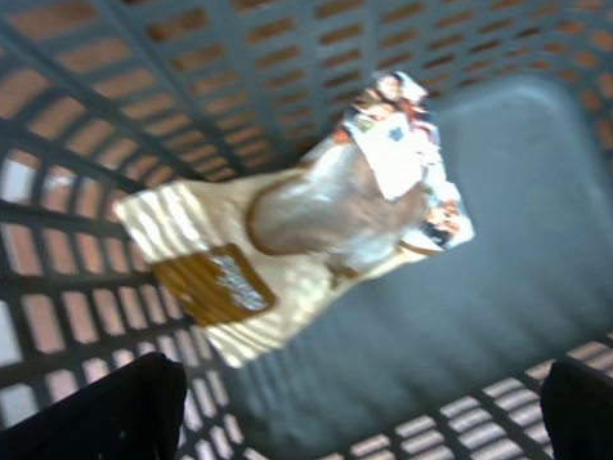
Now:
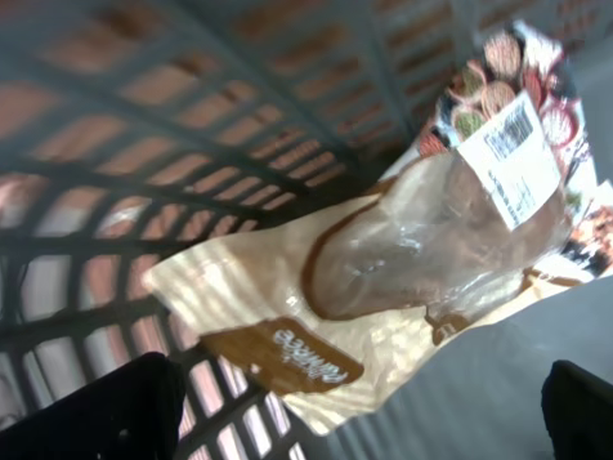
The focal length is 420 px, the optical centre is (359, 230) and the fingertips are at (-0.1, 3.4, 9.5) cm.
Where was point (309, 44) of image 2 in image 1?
[273, 55]
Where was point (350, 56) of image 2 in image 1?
[298, 69]
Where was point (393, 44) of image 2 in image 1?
[324, 67]
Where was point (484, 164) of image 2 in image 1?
[373, 154]
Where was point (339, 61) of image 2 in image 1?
[290, 70]
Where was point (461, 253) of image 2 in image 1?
[356, 214]
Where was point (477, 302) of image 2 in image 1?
[364, 258]
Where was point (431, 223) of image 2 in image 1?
[338, 189]
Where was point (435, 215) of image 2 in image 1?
[341, 184]
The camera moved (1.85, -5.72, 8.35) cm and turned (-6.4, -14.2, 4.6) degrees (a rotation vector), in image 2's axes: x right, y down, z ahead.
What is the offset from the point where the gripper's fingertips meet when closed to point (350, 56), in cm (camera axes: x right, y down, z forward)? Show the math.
Same point in image 1: (298, 69)
Lens distortion: small
With the camera's turn undone = (298, 69) rotated by (6.4, 14.2, -4.6) degrees = (387, 16)
Parallax in y = 16 - 56 = -40 px
Pixels from centre = 16 - 230 = -214 px
Depth = (focal length * move down - pixels from centre * move ahead) / parallax = (420 * (-5.72) - (-214) * 8.35) / (-40) = (-2402.4 - (-1786.9)) / (-40) = -615.5 / (-40) = 15.4 cm
Right of the camera = (x - centre x) * depth / focal length = (350 - 359) * 15.4 / 420 = -0.3 cm
Down from the camera = (y - centre y) * depth / focal length = (56 - 230) * 15.4 / 420 = -6.4 cm
From the fingertips = (right, down, depth) - fingertips = (-0.3, -6.4, 15.4) - (-0.1, 3.4, 9.5) = (-0.2, -9.8, 5.9) cm
If I closed now, would that point be between the fingertips? no
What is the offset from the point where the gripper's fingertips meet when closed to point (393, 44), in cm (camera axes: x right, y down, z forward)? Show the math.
Same point in image 1: (324, 67)
Lens distortion: small
With the camera's turn undone = (324, 67) rotated by (6.4, 14.2, -4.6) degrees = (414, 8)
Parallax in y = 8 - 44 = -36 px
Pixels from centre = 8 - 230 = -222 px
Depth = (focal length * move down - pixels from centre * move ahead) / parallax = (420 * (-5.72) - (-222) * 8.35) / (-36) = (-2402.4 - (-1853.7)) / (-36) = -548.7 / (-36) = 15.2 cm
Right of the camera = (x - centre x) * depth / focal length = (393 - 359) * 15.2 / 420 = 1.2 cm
Down from the camera = (y - centre y) * depth / focal length = (44 - 230) * 15.2 / 420 = -6.7 cm
From the fingertips = (right, down, depth) - fingertips = (1.2, -6.7, 15.2) - (-0.1, 3.4, 9.5) = (1.3, -10.1, 5.7) cm
If I closed now, would that point be between the fingertips? no
